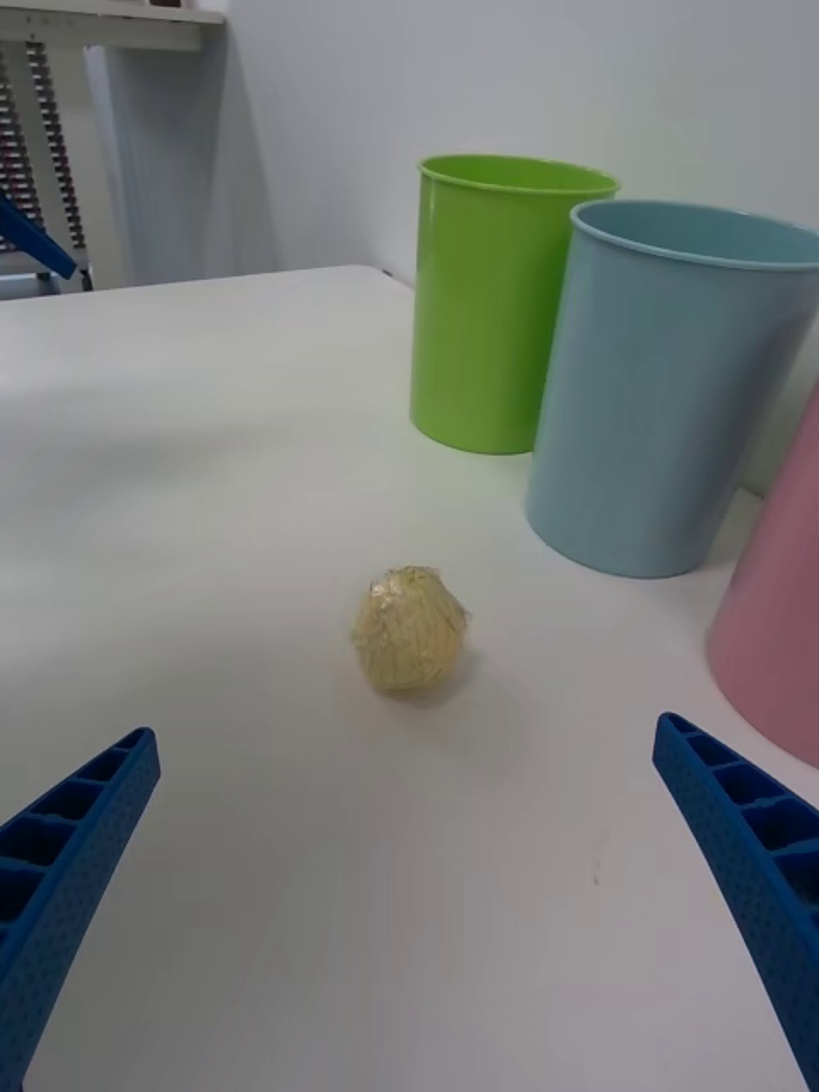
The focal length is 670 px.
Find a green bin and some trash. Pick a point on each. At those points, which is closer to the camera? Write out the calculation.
Green bin: at (495, 304), depth ≈ 52.7 cm
Trash: at (412, 630), depth ≈ 34.6 cm
Compare the depths: 34.6 < 52.7
Closer: trash
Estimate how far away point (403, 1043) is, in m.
0.25
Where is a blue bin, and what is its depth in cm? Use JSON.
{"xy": [671, 388], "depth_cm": 38.4}
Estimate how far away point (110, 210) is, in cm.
186.4
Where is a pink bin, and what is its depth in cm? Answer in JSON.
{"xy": [780, 635], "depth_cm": 34.8}
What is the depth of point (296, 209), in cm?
117.4
